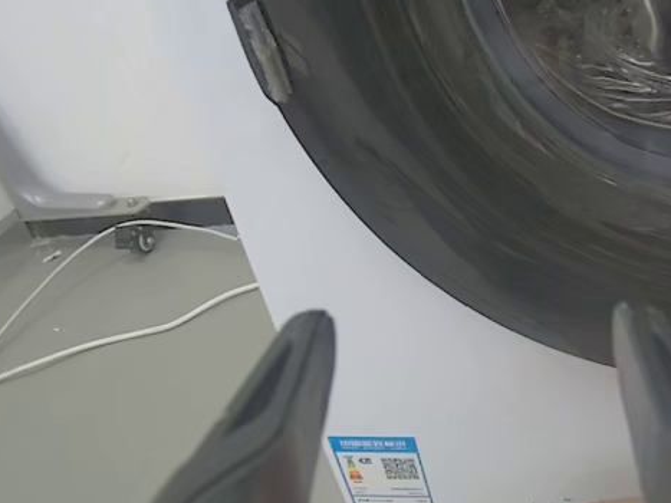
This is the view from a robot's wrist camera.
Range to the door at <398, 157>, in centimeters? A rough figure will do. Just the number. 35
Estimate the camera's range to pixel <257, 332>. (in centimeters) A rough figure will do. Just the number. 94
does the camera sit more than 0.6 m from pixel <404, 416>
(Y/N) N.
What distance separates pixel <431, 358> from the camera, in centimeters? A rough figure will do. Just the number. 46
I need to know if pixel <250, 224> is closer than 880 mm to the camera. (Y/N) Y.
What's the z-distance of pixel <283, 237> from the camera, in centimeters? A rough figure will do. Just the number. 44
